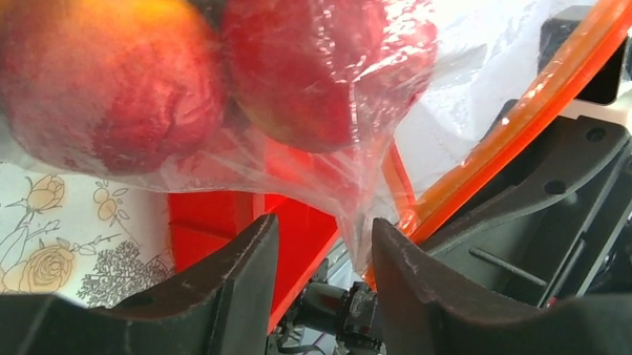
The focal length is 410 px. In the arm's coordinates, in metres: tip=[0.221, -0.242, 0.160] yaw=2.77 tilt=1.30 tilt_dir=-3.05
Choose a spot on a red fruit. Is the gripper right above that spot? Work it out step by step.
Red fruit: at (110, 63)
Going straight down, the gripper lands at: (33, 176)
Error right in the image ≈ -0.040 m, ignoring height (the point only appears right of the landing spot because of the viewpoint)
Error up in the image ≈ 0.063 m
Image right, in the arm's axes = (cos(yaw), sin(yaw)) = (cos(2.77), sin(2.77)) = (-0.932, 0.363)
Image up, in the arm's axes = (-sin(yaw), cos(yaw)) = (-0.363, -0.932)
Move = error right · image right + error up · image up = -0.040 · (-0.932, 0.363) + 0.063 · (-0.363, -0.932) = (0.014, -0.073) m
New position = tip + move = (0.221, -0.242) + (0.014, -0.073) = (0.235, -0.315) m
Distance to move = √(0.014² + (-0.073)²) = 0.074 m
Lined up (within 0.02 m)? 0.074 ≥ 0.02, so no
